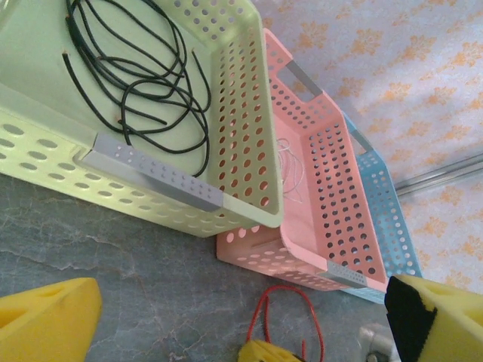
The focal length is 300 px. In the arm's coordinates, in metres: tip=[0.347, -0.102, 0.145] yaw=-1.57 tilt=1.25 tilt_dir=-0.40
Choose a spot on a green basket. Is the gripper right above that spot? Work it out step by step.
Green basket: pixel (234, 121)
Going straight down, the gripper lands at: (63, 333)
Offset right in the image ≈ 0.088 m
Offset up in the image ≈ 0.207 m
Image right, in the arm's axes = (cos(yaw), sin(yaw)) = (cos(-1.57), sin(-1.57)) = (0.001, -1.000)
Image up, in the arm's axes = (-sin(yaw), cos(yaw)) = (1.000, 0.001)
Move = offset right × image right + offset up × image up = 0.088 × (0.001, -1.000) + 0.207 × (1.000, 0.001) = (0.207, -0.088) m
New position = tip + move = (0.347, -0.102) + (0.207, -0.088) = (0.554, -0.190) m
Distance to move = √(0.207² + (-0.088)²) = 0.225 m
Lined up (within 0.02 m)? 0.225 ≥ 0.02, so no
